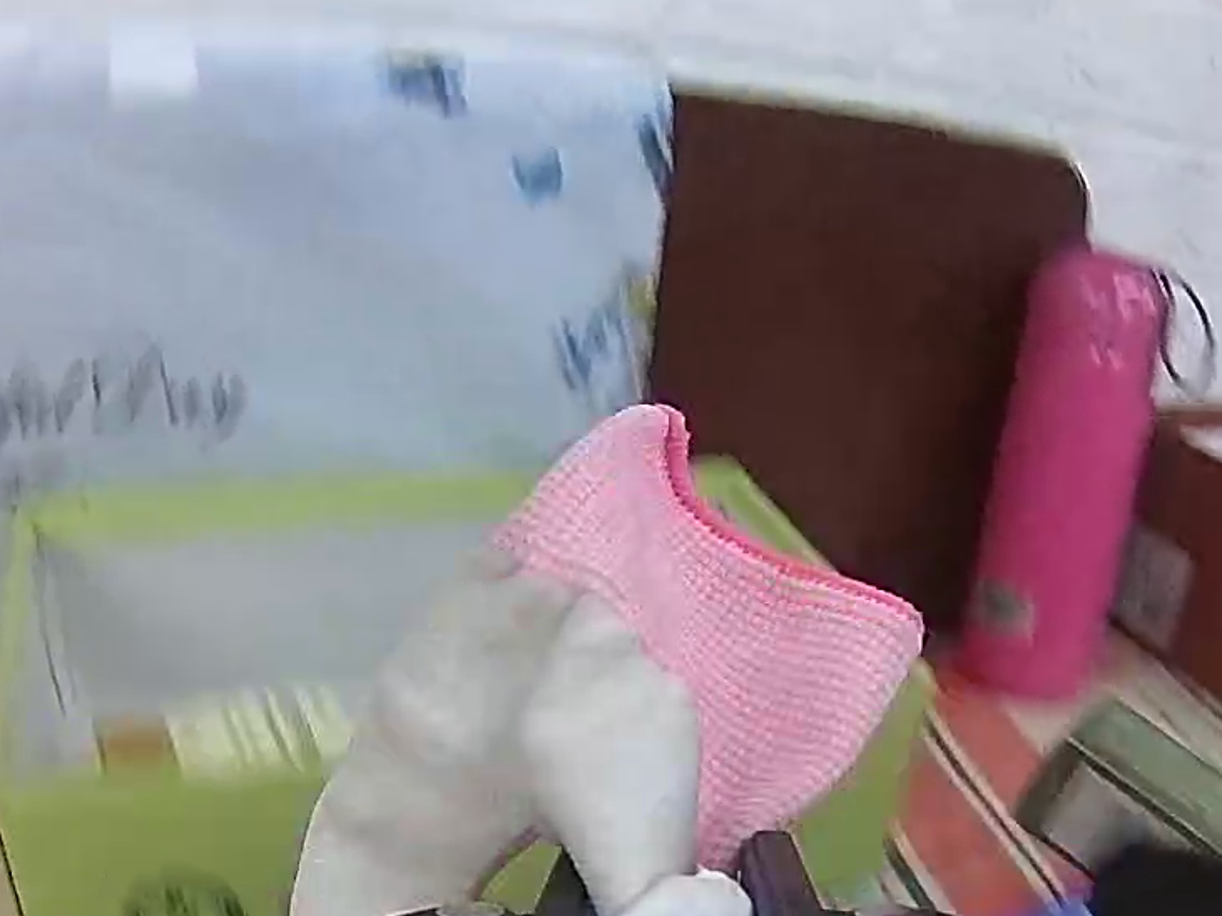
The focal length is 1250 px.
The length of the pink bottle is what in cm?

19.9 cm

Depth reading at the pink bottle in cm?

51.5 cm

